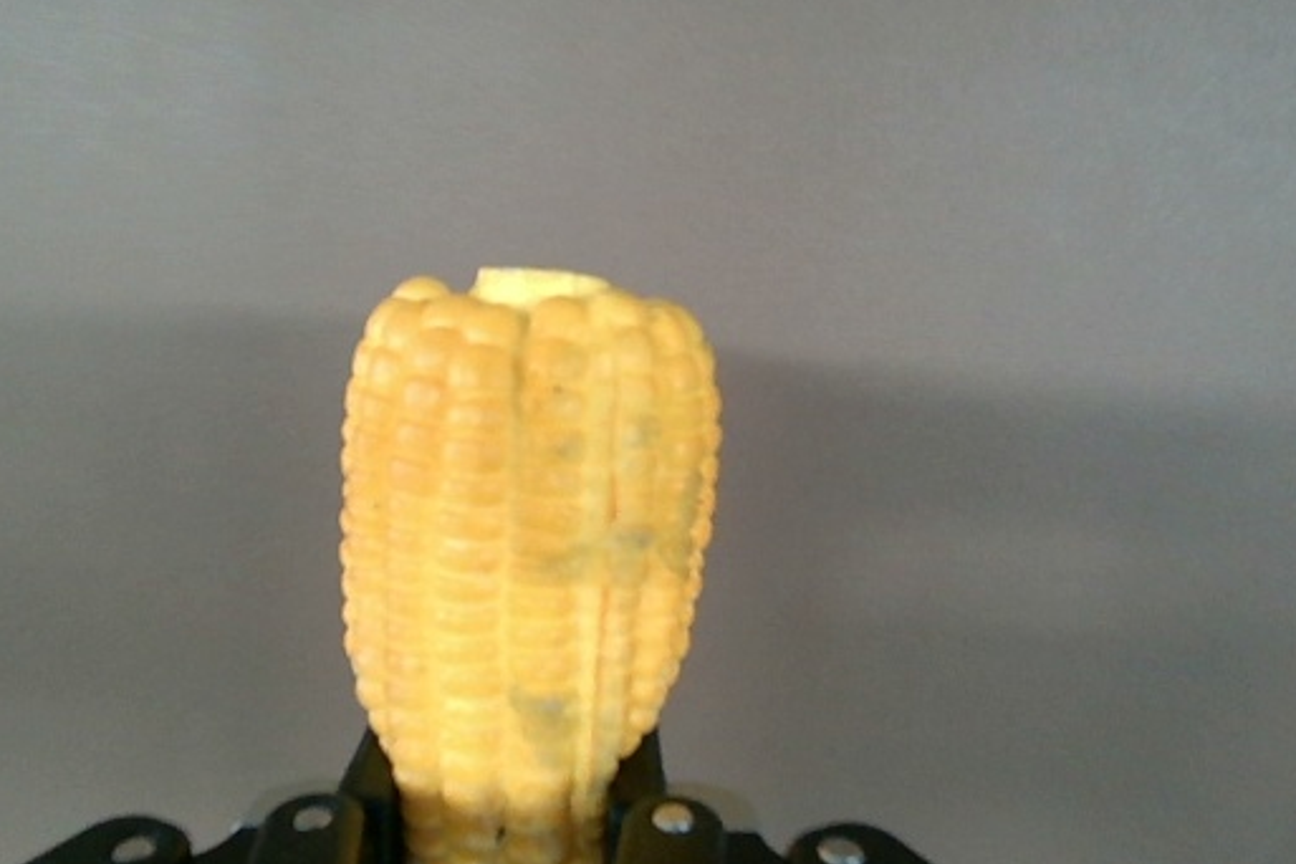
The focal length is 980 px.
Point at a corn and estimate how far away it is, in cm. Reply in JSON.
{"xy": [534, 435], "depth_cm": 11.4}
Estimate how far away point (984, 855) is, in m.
0.272
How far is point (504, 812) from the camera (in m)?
0.122
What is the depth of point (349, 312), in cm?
25.4
